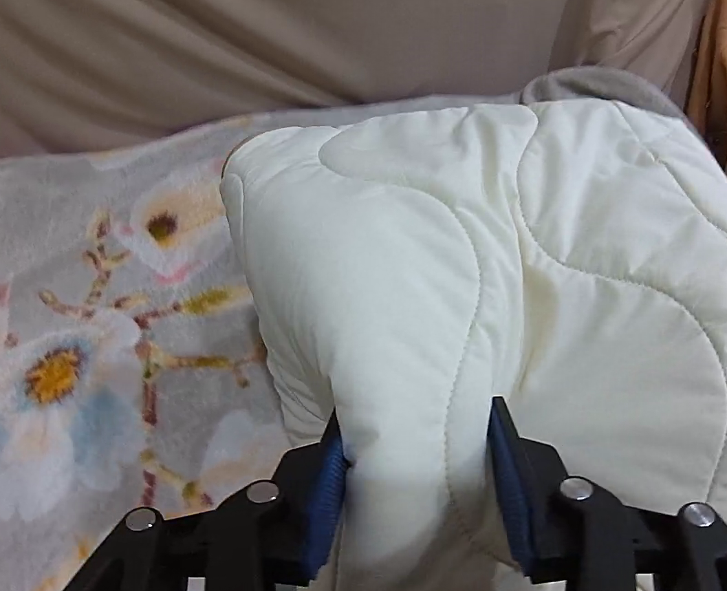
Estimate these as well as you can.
A string stretched from point x=269, y=25 to point x=102, y=417 would measure 459 millimeters.
A string stretched from point x=56, y=265 to point x=329, y=499 would measure 446 millimeters.
A string stretched from point x=345, y=558 to point x=82, y=245 would measure 445 millimeters.
Point x=269, y=25 has a depth from the camera of 441 millimeters.
Measured from the camera, the closer of point x=345, y=558 and point x=82, y=245 is point x=345, y=558.
